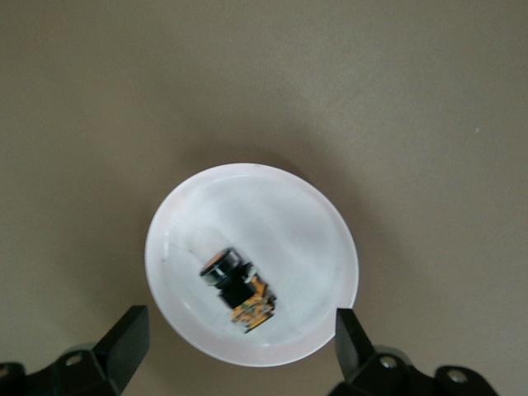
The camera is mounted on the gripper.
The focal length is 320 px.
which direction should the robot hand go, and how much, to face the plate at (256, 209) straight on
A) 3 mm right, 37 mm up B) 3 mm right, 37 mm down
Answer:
A
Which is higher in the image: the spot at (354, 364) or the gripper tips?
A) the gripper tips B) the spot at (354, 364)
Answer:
A
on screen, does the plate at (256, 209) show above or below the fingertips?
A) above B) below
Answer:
A
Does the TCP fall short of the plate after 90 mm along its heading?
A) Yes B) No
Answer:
A
